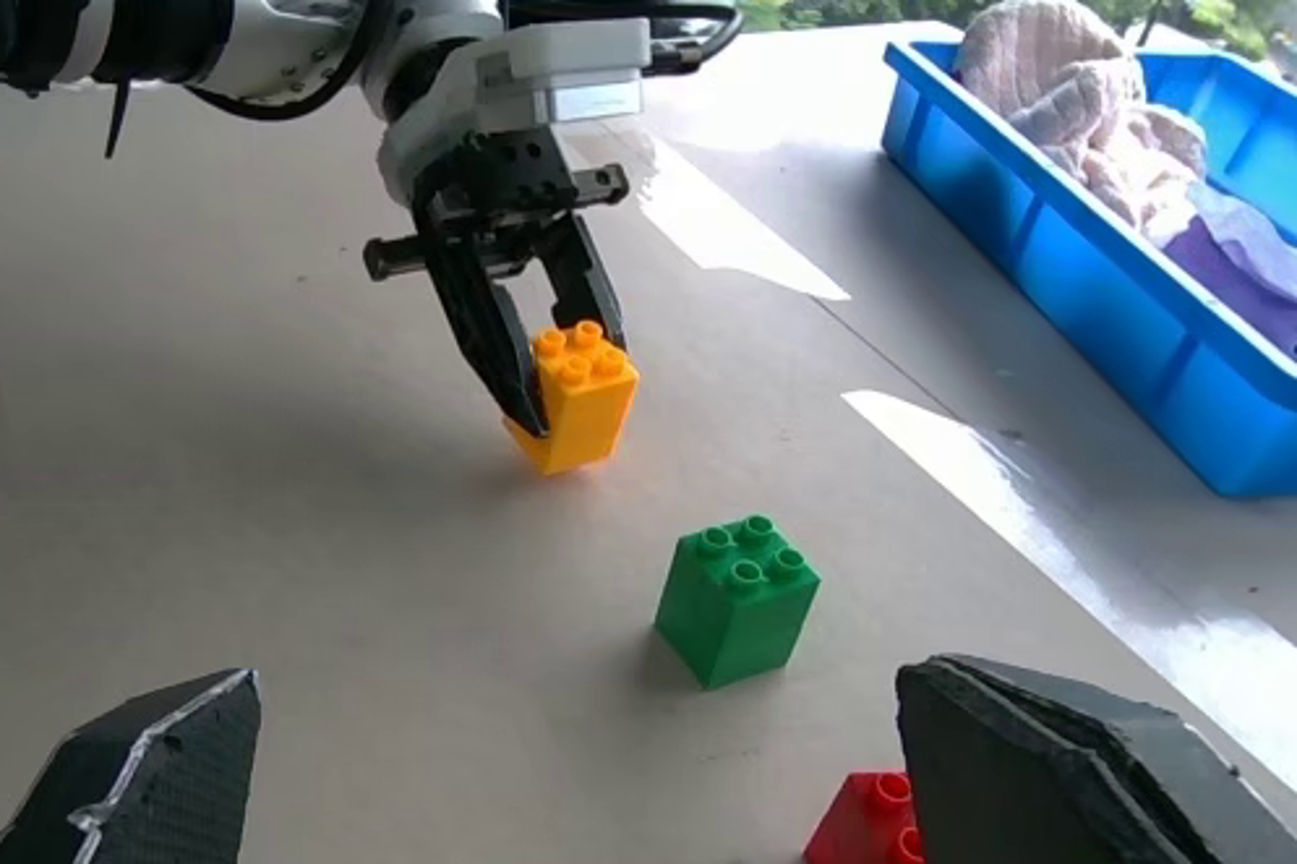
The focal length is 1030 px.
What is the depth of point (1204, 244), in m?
0.46
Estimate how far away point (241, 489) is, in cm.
35.6
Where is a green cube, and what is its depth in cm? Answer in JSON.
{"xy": [737, 596], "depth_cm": 29.2}
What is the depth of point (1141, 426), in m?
0.43
